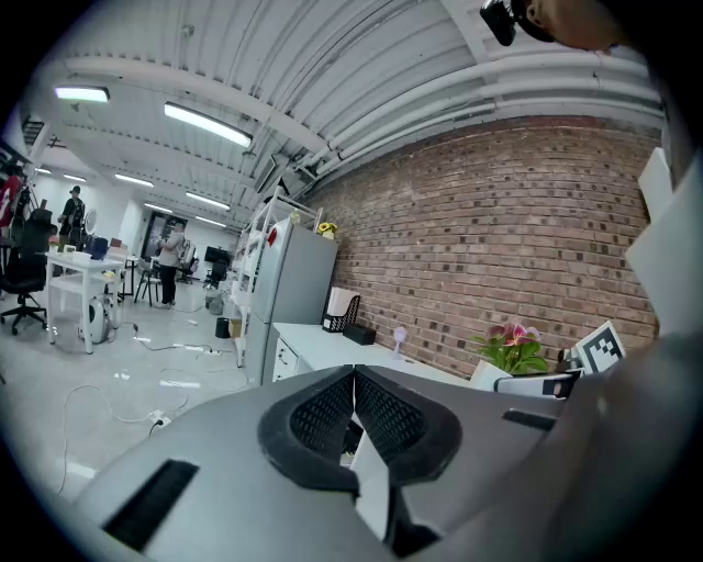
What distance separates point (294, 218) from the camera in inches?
55.49

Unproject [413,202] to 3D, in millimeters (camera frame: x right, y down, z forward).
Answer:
(480, -608, 1157)

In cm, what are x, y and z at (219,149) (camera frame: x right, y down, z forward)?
(-235.0, -235.6, 200.8)

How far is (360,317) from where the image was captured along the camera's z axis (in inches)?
51.70

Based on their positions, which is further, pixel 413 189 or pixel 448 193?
pixel 413 189

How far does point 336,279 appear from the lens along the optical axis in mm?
1635

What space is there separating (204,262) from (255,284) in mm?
4251

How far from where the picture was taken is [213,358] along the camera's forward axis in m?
1.428

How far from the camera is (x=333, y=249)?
1565 millimetres

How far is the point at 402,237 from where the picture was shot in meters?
1.178

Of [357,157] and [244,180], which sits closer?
[357,157]

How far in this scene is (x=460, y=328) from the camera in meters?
0.793

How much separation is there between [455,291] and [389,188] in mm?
1066

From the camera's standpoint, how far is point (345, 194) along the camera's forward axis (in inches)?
72.74

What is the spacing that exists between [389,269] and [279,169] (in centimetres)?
241.6

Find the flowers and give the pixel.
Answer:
(512,346)

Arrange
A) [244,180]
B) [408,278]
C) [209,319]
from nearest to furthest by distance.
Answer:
[408,278] < [209,319] < [244,180]

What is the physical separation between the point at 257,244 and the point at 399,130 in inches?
87.01
